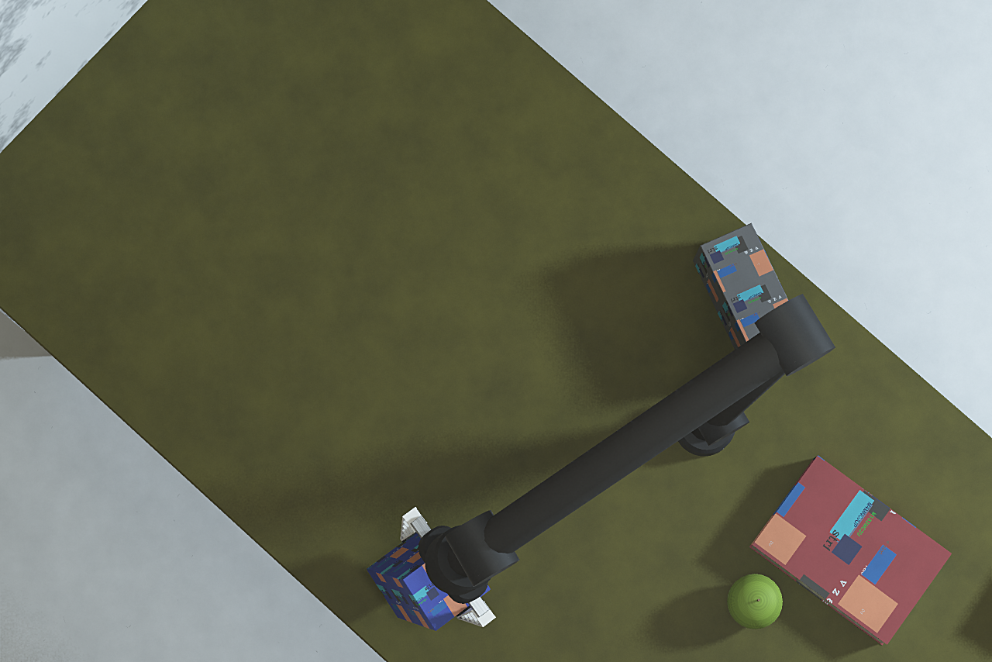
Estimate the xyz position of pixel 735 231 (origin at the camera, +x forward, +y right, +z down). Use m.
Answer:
(2.498, 0.272, -0.113)

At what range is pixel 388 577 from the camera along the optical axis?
239.7 cm

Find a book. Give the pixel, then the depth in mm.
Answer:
(850, 550), 2497 mm

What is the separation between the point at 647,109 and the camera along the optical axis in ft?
11.51

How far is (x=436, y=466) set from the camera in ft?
8.34

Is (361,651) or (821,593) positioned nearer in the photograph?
(821,593)

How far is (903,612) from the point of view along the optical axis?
8.154 feet

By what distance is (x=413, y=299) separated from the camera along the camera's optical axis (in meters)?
2.57

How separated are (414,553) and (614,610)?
0.846ft

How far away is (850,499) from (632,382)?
283mm

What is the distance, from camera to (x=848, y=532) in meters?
2.50

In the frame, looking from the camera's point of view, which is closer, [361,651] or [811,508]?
[811,508]

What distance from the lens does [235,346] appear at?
2.56 m

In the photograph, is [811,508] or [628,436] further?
[811,508]

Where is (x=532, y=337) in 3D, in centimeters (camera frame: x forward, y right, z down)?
(256.7, 4.3, 0.8)

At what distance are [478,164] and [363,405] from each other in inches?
12.42

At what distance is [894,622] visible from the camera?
2483 millimetres

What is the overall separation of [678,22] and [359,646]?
1109 mm
